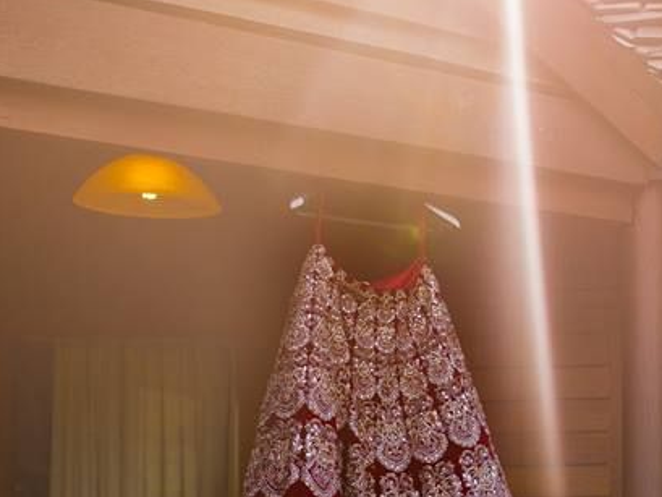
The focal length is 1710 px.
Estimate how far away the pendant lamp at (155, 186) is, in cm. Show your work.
Endpoints: (73, 194), (220, 205)
Actual size ≈ 38.6 cm
Apparent size = √((220 - 73)² + (205 - 194)²) = 147 px
Depth = focal length · actual size / apparent size = 1710 · 38.6 / 147 = 449.0 cm
